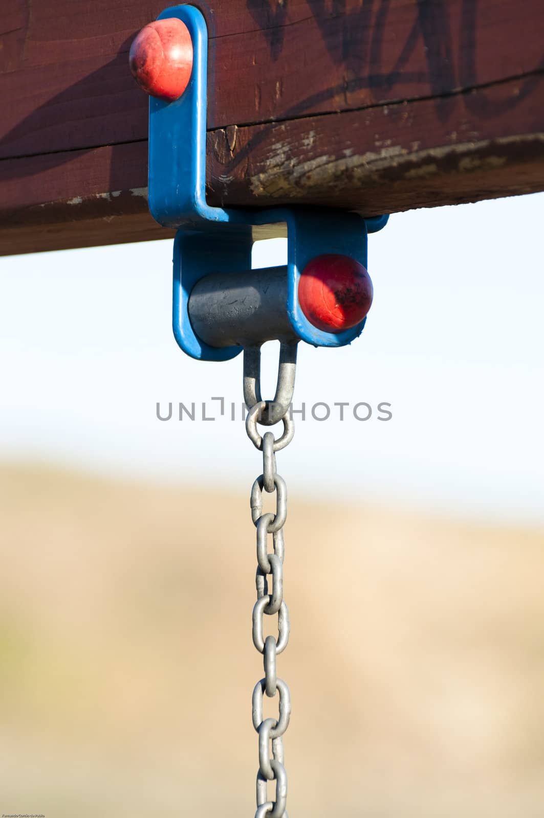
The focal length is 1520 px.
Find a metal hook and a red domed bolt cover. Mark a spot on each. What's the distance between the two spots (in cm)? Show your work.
Metal hook: at (282, 385), depth ≈ 81.9 cm
Red domed bolt cover: at (162, 58), depth ≈ 77.7 cm
Gap across the image ≈ 17.8 cm
Depth gap = 81.9 − 77.7 = 4.2 cm
Straight-line distance = √(gap across the image² + depth gap²) = √(17.8² + 4.2²) = 18.3 cm
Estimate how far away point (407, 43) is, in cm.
71.7
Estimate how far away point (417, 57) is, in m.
0.715
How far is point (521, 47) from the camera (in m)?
0.683
